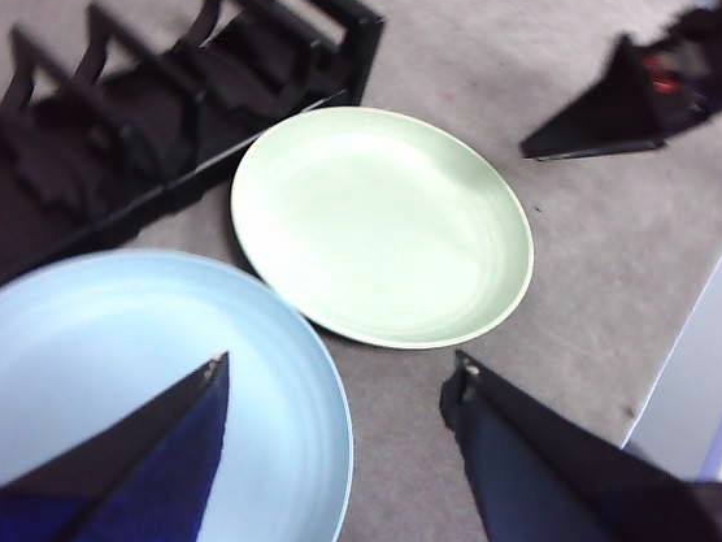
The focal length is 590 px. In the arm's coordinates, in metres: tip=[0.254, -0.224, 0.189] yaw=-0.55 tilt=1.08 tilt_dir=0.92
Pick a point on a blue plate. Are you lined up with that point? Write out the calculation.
Blue plate: at (61, 352)
Going straight down, the gripper lands: below the image
Gap right in the image ≈ -0.114 m
Gap up in the image ≈ 0.096 m
Image right, in the arm's axes = (cos(yaw), sin(yaw)) = (cos(-0.55), sin(-0.55)) = (0.853, -0.523)
Image up, in the arm's axes = (-sin(yaw), cos(yaw)) = (0.523, 0.853)
Move = gap right · image right + gap up · image up = -0.114 · (0.853, -0.523) + 0.096 · (0.523, 0.853) = (-0.047, 0.142) m
Target = tip + move = (0.254, -0.224) + (-0.047, 0.142) = (0.207, -0.082) m
Distance to move = √((-0.047)² + 0.142²) = 0.150 m
Lined up (within 0.02 m)? 0.150 ≥ 0.02, so no
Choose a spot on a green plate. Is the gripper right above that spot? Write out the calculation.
Green plate: at (373, 219)
Going straight down, the gripper lands: below the image
Gap right in the image ≈ 0.055 m
Gap up in the image ≈ 0.216 m
Image right, in the arm's axes = (cos(yaw), sin(yaw)) = (cos(-0.55), sin(-0.55)) = (0.853, -0.523)
Image up, in the arm's axes = (-sin(yaw), cos(yaw)) = (0.523, 0.853)
Move = gap right · image right + gap up · image up = 0.055 · (0.853, -0.523) + 0.216 · (0.523, 0.853) = (0.160, 0.155) m
Target = tip + move = (0.254, -0.224) + (0.160, 0.155) = (0.414, -0.069) m
Distance to move = √(0.160² + 0.155²) = 0.223 m
Lined up (within 0.02 m)? 0.223 ≥ 0.02, so no
